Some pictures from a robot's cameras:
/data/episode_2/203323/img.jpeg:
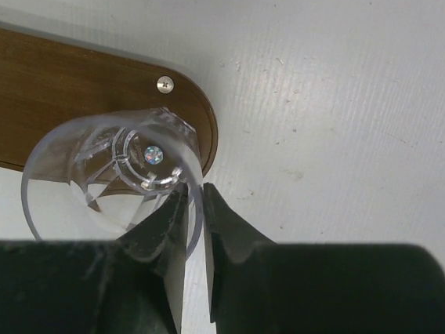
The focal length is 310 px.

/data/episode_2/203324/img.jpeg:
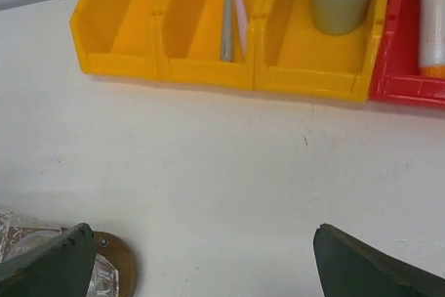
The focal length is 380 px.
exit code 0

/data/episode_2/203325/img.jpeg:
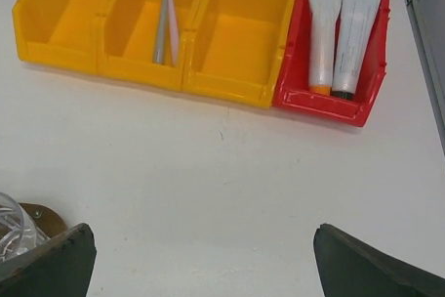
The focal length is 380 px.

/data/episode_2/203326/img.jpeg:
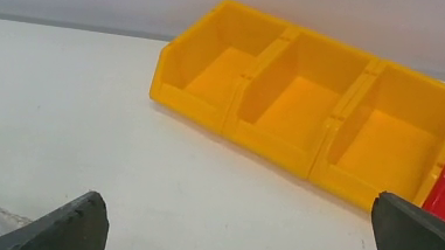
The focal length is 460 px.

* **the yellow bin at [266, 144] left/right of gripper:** Right.
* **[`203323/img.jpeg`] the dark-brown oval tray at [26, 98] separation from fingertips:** 148 mm.
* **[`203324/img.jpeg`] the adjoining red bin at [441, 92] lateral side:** Right.
